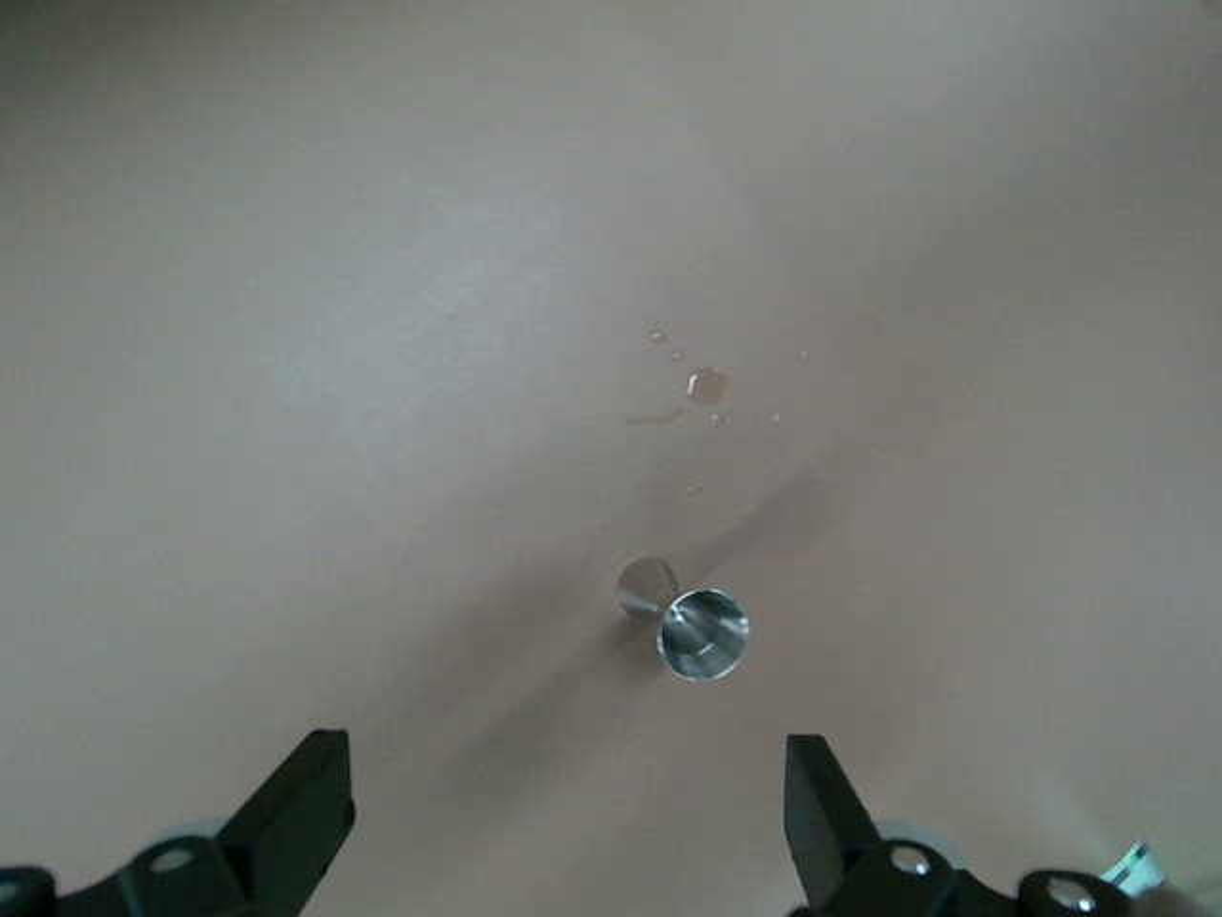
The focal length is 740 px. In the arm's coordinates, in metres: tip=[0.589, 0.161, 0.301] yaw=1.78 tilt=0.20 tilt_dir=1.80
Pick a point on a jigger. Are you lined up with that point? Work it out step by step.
Jigger: at (697, 625)
Where the gripper would land: (504, 527)
Gap right in the image ≈ 0.098 m
Gap up in the image ≈ -0.045 m
Image right, in the arm's axes = (cos(yaw), sin(yaw)) = (cos(1.78), sin(1.78)) = (-0.208, 0.978)
Image up, in the arm's axes = (-sin(yaw), cos(yaw)) = (-0.978, -0.208)
Move = gap right × image right + gap up × image up = 0.098 × (-0.208, 0.978) + (-0.045) × (-0.978, -0.208) = (0.024, 0.105) m
New position = tip + move = (0.589, 0.161) + (0.024, 0.105) = (0.613, 0.266) m
Length of the move = √(0.024² + 0.105²) = 0.108 m
Lined up (within 0.02 m)? 0.108 ≥ 0.02, so no
